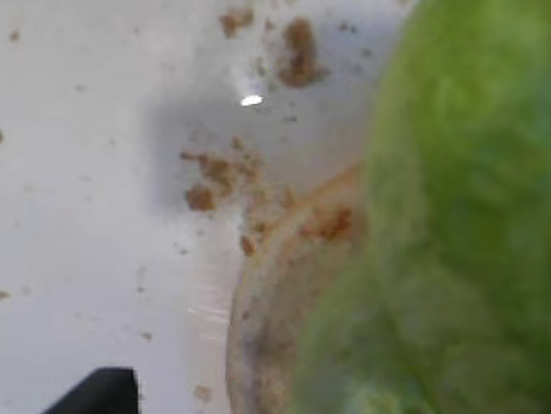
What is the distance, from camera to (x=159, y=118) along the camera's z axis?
15.8 centimetres

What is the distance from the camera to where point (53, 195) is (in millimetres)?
167

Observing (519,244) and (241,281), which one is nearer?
(519,244)

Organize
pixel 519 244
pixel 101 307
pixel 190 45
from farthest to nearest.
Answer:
pixel 101 307 → pixel 190 45 → pixel 519 244

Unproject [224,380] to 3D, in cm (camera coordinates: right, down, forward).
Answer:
(-1.0, 3.6, 17.3)

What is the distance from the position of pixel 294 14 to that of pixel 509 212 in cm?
6.5

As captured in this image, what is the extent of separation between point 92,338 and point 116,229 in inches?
1.00

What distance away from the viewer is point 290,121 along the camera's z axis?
153 millimetres

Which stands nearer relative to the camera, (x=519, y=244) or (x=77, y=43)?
(x=519, y=244)

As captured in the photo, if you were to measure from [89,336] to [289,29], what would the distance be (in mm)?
76

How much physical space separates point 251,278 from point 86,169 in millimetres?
39

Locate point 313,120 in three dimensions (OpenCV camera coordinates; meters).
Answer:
(0.007, -0.016, 0.152)

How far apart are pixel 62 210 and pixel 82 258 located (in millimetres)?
10

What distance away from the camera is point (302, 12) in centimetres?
14.6

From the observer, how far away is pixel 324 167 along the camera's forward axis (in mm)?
154

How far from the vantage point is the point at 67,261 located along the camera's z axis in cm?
17.2

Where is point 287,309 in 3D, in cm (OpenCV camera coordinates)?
(0.2, 1.8, 15.0)

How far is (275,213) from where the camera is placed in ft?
0.522

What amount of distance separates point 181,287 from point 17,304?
3.5 centimetres

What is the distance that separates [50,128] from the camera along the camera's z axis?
16.3 cm

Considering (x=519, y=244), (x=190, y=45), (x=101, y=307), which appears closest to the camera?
(x=519, y=244)

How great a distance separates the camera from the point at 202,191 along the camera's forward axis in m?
0.161

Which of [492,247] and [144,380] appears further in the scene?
[144,380]
